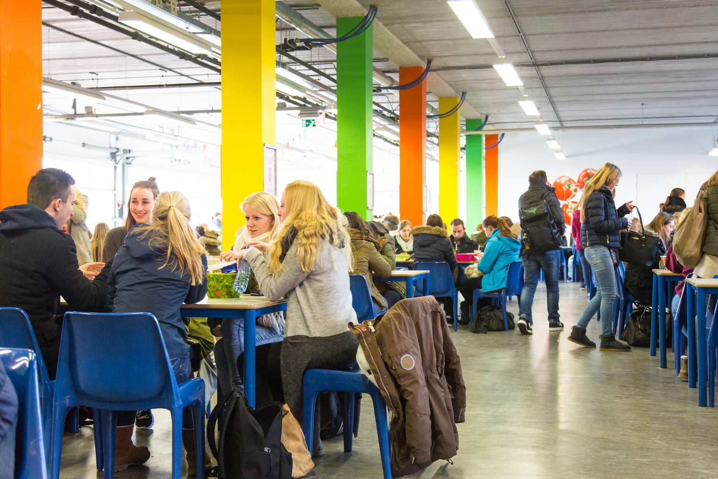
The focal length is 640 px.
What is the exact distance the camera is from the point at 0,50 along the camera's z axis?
12.5 ft

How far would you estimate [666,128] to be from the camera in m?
17.6

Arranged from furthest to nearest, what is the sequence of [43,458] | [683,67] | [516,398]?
[683,67]
[516,398]
[43,458]

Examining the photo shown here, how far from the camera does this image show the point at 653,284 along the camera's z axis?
196 inches

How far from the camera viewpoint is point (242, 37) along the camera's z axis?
6250mm

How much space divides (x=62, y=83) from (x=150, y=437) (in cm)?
697

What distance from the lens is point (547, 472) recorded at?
2.72 meters

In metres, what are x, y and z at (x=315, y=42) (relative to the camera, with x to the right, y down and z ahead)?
(-0.51, -2.31, 7.46)

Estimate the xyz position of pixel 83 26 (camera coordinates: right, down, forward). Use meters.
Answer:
(-3.90, -3.01, 8.98)

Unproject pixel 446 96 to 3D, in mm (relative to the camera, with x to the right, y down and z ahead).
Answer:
(1864, -3043, 13500)

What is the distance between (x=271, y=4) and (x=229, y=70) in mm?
815

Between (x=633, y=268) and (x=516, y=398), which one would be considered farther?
(x=633, y=268)

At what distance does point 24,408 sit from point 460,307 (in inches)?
264

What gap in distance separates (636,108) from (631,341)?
1136cm

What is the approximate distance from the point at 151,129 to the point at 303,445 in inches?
593

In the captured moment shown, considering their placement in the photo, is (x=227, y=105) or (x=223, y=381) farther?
(x=227, y=105)

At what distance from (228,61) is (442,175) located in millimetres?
8072

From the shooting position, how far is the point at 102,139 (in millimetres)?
17844

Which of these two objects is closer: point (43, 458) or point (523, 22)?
point (43, 458)

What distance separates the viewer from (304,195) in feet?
9.12

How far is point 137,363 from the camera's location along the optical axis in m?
2.26

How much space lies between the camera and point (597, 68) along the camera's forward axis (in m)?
11.4

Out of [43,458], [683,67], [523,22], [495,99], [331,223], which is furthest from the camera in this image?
[495,99]
